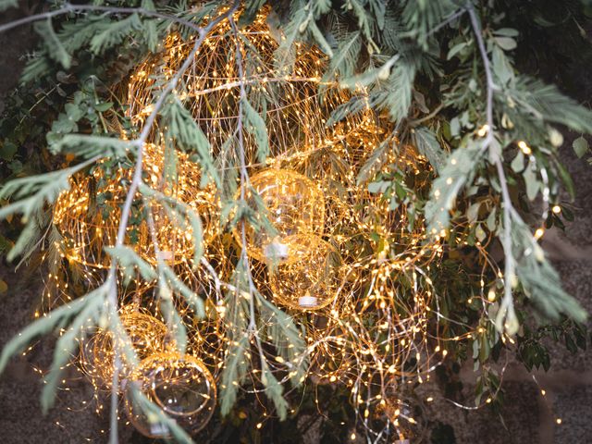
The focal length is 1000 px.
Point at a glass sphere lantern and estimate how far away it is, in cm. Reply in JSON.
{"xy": [284, 215], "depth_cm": 150.5}
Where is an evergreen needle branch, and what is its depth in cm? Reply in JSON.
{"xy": [242, 194], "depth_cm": 132.1}
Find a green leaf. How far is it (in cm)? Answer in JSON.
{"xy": [450, 185], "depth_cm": 121.8}
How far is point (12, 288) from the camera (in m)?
2.19
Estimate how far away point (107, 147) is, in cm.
121.1
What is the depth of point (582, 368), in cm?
202.9
